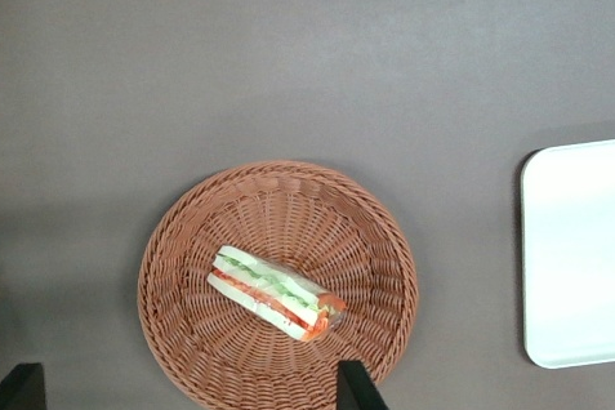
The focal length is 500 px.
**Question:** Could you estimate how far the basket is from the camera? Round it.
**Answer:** Approx. 56 cm

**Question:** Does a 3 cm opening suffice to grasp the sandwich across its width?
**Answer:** No

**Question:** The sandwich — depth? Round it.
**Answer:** Approx. 48 cm

